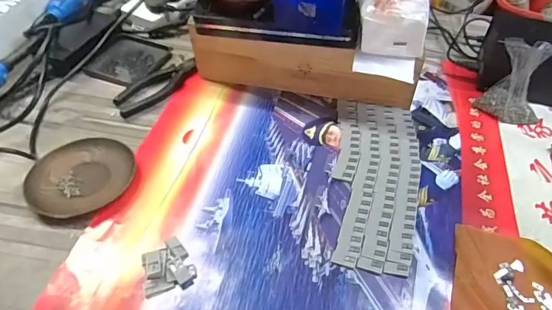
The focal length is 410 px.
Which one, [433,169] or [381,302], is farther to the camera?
[433,169]

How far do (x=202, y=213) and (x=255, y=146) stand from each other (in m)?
0.120

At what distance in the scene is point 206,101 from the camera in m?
0.642

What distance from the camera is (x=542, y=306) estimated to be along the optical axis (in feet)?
1.350

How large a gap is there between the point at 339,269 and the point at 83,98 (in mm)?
457

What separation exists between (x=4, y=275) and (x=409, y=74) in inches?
20.31

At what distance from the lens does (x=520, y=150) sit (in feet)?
1.845

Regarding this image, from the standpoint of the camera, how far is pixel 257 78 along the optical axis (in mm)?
658

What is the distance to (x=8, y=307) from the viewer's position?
452mm

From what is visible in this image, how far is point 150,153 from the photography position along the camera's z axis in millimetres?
573

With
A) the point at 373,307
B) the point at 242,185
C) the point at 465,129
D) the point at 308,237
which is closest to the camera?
the point at 373,307

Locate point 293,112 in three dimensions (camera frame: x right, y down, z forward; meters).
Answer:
(0.029, -0.066, 0.627)

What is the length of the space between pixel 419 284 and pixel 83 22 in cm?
65.6

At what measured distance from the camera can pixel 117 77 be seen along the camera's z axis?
2.260 feet

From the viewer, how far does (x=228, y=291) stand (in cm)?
44.8

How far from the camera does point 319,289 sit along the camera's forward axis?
440mm

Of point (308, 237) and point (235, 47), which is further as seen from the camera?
point (235, 47)

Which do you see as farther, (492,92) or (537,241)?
(492,92)

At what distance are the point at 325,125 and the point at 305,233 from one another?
18.4 centimetres

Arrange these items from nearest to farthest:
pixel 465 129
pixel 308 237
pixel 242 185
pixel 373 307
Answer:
pixel 373 307
pixel 308 237
pixel 242 185
pixel 465 129

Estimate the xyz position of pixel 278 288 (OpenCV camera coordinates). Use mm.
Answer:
(6, 141, 444)

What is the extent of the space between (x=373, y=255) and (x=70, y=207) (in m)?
0.353

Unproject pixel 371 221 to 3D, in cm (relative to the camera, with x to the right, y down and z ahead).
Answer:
(11.7, 8.0, 48.8)
